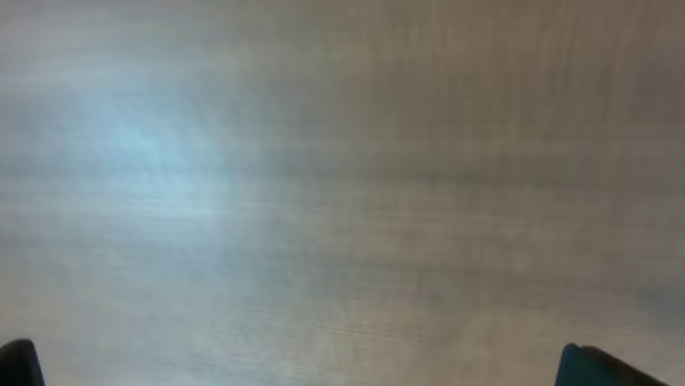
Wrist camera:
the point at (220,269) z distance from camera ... 27.4 centimetres
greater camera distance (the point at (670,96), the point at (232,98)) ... the point at (232,98)
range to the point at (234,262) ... 27.2 centimetres
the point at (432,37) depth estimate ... 24.1 centimetres
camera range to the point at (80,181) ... 29.7 centimetres
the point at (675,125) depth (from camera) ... 21.7 centimetres
